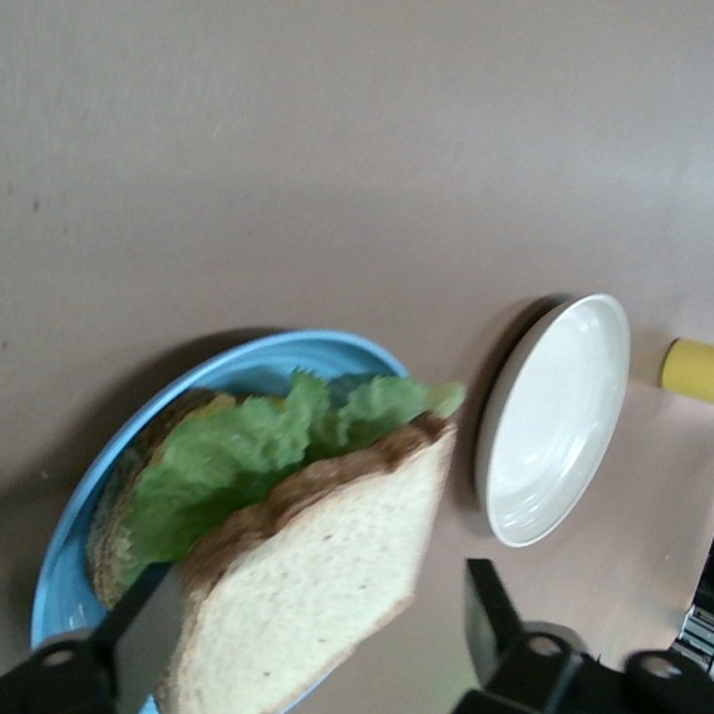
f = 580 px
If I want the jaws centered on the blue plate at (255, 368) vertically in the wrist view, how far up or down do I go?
2.1 inches up in the tool frame.
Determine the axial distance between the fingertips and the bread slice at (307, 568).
Estimated 1.1 inches.
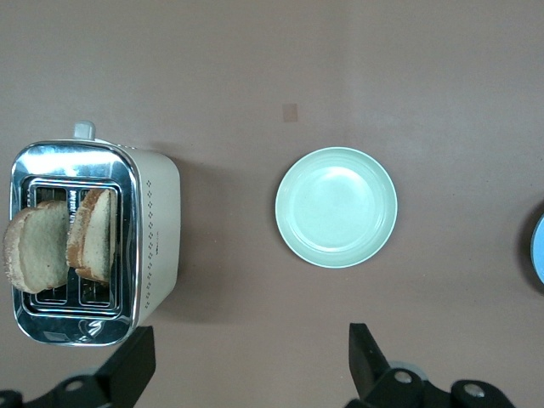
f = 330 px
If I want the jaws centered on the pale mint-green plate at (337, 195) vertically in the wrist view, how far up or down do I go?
1.9 inches up in the tool frame.
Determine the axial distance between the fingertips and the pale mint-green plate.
Estimated 15.5 inches.
